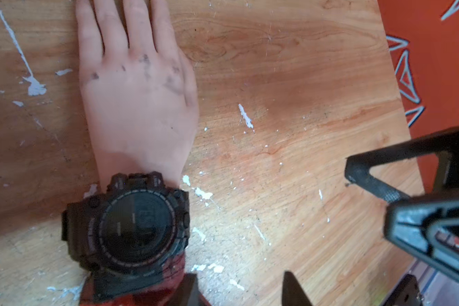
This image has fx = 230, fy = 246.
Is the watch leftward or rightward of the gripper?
left
